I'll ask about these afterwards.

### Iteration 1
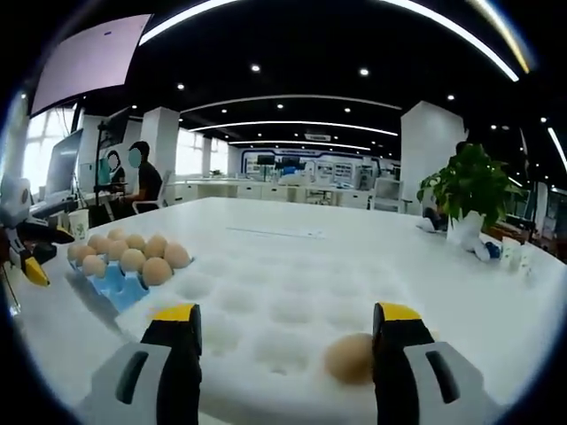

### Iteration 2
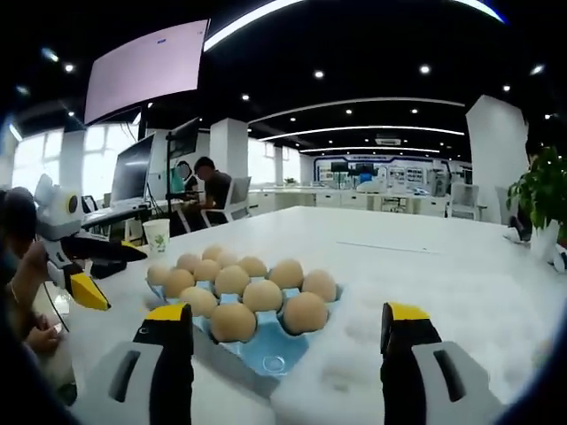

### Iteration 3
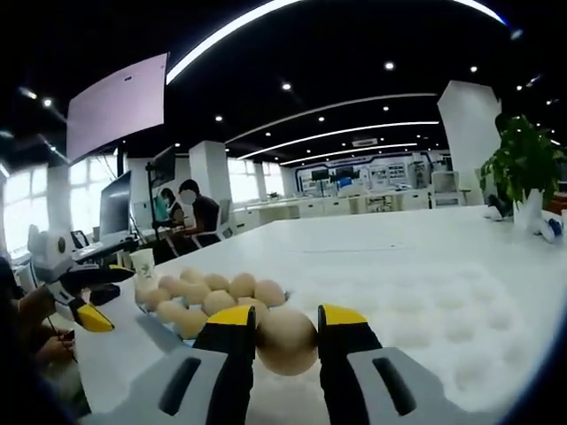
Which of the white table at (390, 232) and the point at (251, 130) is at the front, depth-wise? Closer: the white table at (390, 232)
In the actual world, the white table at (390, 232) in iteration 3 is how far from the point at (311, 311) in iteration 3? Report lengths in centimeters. Somewhere around 47.3 centimetres.
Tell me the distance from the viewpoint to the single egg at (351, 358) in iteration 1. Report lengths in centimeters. It's about 9.0 centimetres away.
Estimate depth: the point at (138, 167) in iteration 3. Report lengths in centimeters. Maybe 355.5 centimetres.
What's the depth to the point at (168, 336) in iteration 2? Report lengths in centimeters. The point at (168, 336) in iteration 2 sits about 6.2 centimetres away.
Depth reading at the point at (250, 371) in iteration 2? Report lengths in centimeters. 12.2 centimetres or so.
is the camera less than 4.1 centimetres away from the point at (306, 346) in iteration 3 No.
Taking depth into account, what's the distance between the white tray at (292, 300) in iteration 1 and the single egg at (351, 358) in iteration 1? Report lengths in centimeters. ~9.5 centimetres
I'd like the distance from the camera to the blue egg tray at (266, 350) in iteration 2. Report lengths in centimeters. 12.5 centimetres, roughly.
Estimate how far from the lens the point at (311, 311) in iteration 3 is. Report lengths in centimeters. It's about 19.2 centimetres away.
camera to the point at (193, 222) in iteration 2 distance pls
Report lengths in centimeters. 201.1 centimetres.
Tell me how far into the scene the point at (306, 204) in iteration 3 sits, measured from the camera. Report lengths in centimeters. Roughly 293.8 centimetres.
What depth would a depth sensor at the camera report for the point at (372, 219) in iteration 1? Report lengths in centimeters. Maybe 75.1 centimetres.
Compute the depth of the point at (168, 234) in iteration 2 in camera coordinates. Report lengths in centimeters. It's about 38.7 centimetres away.
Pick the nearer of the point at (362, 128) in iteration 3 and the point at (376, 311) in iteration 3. The point at (376, 311) in iteration 3, I think.
